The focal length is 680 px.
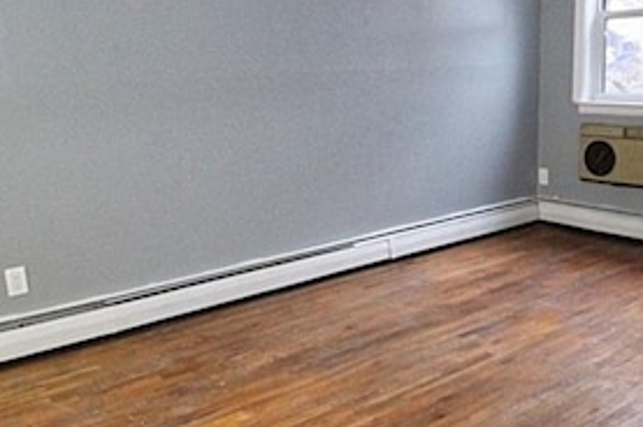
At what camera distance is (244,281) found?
358 centimetres

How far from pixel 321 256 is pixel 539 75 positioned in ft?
7.35

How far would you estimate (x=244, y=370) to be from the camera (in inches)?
111

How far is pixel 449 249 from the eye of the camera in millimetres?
4391

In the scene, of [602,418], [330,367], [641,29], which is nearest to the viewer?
[602,418]

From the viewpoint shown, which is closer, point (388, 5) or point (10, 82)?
point (10, 82)

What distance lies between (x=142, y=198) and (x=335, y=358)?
119 centimetres

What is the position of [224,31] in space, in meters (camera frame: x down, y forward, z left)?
(-0.90, 3.37, 0.46)

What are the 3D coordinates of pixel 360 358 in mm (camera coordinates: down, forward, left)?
(613, 2857, -177)

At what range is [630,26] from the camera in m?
4.31

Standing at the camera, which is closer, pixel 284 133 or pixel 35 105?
pixel 35 105

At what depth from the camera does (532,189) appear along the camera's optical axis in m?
4.94

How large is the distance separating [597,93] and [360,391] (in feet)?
9.98

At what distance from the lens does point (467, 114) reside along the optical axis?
445 centimetres

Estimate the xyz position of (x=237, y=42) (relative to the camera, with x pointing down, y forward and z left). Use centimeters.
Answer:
(-85, 342, 40)

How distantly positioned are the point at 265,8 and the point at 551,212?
263 cm

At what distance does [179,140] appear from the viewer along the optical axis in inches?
131

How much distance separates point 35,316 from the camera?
10.0ft

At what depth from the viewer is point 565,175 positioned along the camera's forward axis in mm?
4751

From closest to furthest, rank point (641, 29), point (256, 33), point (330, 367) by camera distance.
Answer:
point (330, 367), point (256, 33), point (641, 29)

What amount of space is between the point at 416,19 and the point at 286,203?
141 centimetres

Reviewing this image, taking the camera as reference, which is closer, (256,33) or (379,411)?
(379,411)

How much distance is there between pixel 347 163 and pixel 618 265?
171 centimetres
